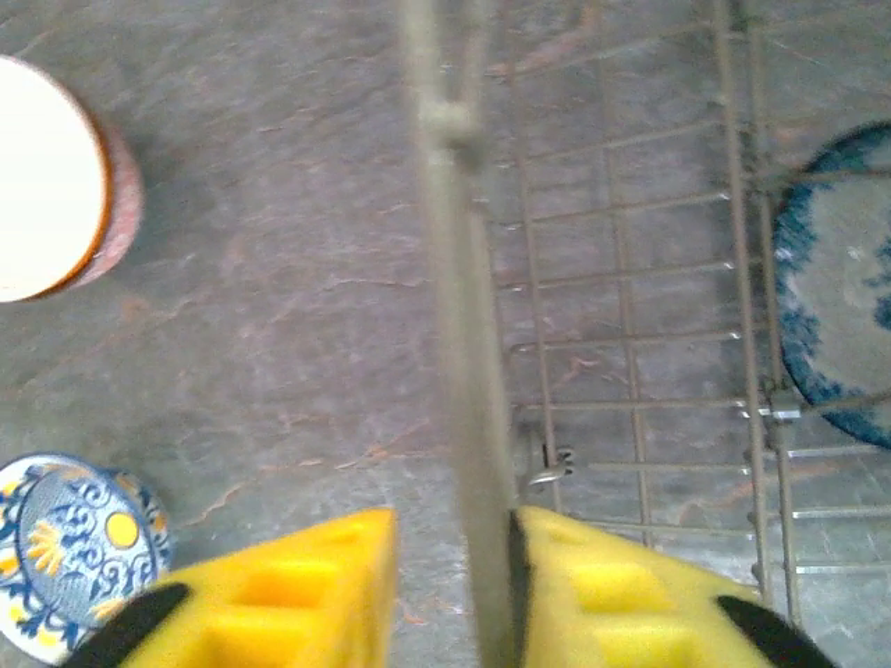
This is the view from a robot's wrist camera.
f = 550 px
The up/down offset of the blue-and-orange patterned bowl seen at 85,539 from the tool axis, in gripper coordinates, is 0.194 metres down.
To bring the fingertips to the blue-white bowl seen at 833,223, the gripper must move 0.182 metres right, 0.008 metres up and 0.187 metres forward.
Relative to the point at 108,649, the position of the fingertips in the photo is higher.
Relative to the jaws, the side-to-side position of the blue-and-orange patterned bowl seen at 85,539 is 0.227 metres left.
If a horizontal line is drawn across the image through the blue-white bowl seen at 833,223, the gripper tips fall below it.
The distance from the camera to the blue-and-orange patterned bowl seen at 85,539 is 0.343 metres.
